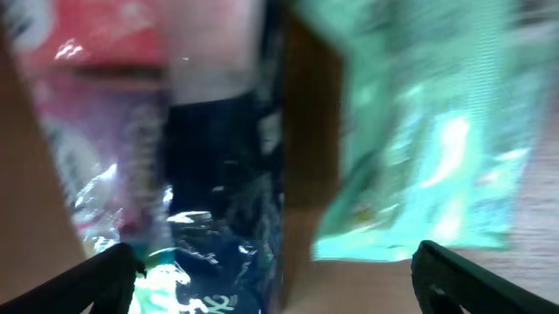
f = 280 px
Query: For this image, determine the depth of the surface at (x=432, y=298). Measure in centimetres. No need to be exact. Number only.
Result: 9
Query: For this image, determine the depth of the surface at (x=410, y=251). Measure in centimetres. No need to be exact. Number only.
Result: 12
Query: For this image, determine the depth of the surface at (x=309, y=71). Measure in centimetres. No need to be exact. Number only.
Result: 12
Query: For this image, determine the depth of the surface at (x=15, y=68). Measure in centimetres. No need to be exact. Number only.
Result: 14
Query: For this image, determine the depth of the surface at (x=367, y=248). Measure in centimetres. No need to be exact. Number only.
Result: 12
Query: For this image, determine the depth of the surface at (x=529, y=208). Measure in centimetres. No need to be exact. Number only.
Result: 13
